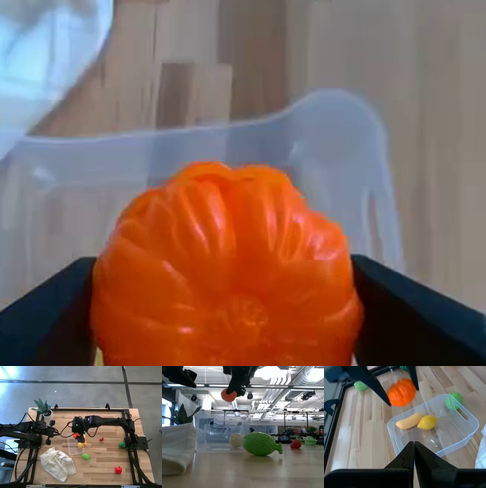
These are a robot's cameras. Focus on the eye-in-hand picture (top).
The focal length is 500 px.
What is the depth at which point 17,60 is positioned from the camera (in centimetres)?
27.2

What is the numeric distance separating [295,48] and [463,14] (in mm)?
102

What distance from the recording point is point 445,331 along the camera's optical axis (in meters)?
0.075

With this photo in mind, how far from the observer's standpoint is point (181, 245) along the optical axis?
0.086m

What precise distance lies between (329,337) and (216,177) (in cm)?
3.5

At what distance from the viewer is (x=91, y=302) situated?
90 millimetres

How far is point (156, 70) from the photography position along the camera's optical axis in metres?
0.307

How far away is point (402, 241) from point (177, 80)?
0.160 meters

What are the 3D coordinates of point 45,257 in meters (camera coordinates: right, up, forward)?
(-0.116, -0.044, 0.279)

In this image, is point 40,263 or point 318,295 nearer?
point 318,295

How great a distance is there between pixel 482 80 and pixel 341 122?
8.5 cm

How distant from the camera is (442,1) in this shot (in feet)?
1.053

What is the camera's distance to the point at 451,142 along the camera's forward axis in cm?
30.1

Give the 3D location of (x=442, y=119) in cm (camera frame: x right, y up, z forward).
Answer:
(11.3, 3.6, 30.4)

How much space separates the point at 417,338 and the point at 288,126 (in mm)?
227

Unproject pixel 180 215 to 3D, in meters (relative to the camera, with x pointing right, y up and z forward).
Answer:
(-0.011, -0.006, 0.087)

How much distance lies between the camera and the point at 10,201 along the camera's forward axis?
0.286 m

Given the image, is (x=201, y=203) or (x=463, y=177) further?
(x=463, y=177)

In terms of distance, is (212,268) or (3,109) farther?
(3,109)

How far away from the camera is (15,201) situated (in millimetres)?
286

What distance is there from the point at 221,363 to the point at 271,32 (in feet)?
0.848
